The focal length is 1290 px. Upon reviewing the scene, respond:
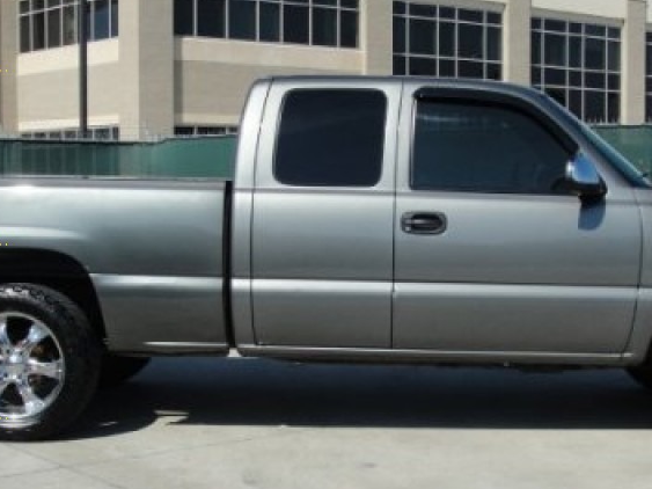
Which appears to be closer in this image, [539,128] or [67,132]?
[539,128]

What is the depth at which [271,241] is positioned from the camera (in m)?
7.18

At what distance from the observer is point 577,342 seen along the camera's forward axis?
719 centimetres

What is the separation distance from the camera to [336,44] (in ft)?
133

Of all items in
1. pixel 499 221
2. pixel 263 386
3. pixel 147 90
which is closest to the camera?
pixel 499 221

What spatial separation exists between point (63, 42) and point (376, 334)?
3418 cm

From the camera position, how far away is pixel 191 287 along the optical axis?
726cm

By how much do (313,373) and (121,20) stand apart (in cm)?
2881

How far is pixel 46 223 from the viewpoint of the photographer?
734 centimetres

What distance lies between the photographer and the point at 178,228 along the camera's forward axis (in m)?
7.27

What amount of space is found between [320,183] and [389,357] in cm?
105

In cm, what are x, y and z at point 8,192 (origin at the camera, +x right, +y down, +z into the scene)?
(-181, -29, 740)

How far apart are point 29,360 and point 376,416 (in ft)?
7.20

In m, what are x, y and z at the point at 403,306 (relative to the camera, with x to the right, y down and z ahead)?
(0.43, 0.34, 7.13)

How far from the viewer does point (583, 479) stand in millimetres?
6625

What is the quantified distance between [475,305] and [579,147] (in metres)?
1.08

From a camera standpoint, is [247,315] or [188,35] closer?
[247,315]

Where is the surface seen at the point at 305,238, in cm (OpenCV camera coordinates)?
(-12, -3, 718)

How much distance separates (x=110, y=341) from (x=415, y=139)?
210 cm

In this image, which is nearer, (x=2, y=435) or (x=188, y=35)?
(x=2, y=435)

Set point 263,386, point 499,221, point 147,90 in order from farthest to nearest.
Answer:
point 147,90 → point 263,386 → point 499,221

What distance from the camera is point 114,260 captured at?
24.0ft

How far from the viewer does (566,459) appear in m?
7.05
